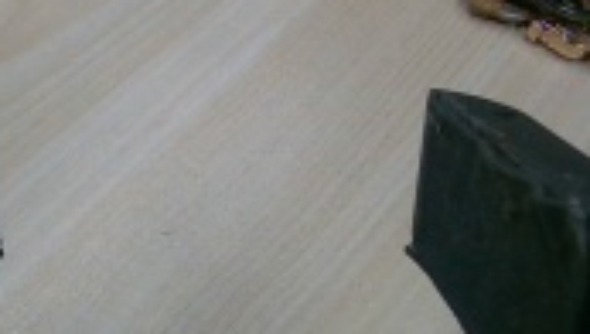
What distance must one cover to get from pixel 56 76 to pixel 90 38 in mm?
16

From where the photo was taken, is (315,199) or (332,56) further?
(332,56)

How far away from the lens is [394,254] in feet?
0.609

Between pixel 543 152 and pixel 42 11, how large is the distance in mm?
153

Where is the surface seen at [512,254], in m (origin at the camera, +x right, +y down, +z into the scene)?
(0.023, 0.009, 0.088)

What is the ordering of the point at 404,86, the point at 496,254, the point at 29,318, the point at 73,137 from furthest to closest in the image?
the point at 404,86
the point at 73,137
the point at 29,318
the point at 496,254

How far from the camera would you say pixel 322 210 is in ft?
0.615

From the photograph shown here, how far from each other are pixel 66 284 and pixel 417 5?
0.130 metres

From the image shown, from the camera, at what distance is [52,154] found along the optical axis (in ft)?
0.588

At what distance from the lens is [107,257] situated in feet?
0.558

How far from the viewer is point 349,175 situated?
0.193m

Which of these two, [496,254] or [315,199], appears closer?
[496,254]

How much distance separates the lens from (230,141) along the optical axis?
0.191 meters

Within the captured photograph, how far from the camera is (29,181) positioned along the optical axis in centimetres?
17.5

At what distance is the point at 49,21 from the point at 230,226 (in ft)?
0.257

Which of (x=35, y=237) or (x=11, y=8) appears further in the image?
(x=11, y=8)

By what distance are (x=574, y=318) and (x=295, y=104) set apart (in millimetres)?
129

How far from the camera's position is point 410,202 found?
0.193 meters

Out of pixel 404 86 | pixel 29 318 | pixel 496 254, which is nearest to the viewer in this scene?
pixel 496 254

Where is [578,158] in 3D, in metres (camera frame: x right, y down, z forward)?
(0.030, -0.001, 0.089)

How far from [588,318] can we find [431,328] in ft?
0.337

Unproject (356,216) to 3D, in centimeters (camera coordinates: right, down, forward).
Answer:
(1.4, 1.2, 18.8)

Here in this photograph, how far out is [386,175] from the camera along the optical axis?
196 millimetres
